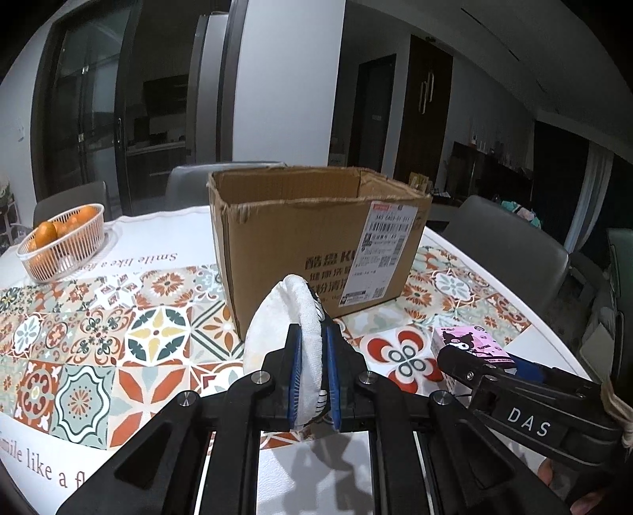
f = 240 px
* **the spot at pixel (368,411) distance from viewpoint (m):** 0.066
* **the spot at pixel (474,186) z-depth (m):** 2.680
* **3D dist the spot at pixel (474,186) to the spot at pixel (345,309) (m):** 3.455
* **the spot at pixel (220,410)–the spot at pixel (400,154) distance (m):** 2.736
